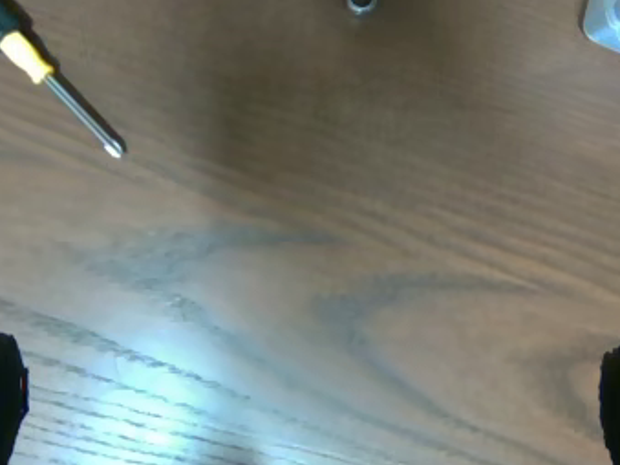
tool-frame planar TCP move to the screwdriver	left 14.2 cm, then up 0.6 cm
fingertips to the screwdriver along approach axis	19.5 cm
